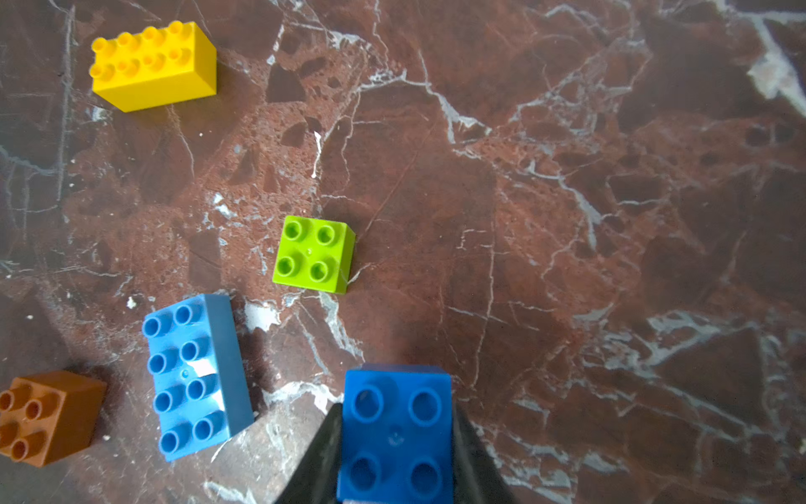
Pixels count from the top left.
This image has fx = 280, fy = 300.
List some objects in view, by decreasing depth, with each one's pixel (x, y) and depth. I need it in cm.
- yellow toy brick: [154, 66]; 16.2 cm
- lime green toy brick: [313, 254]; 13.6 cm
- light blue toy brick: [201, 400]; 13.2 cm
- light blue toy brick: [396, 444]; 7.9 cm

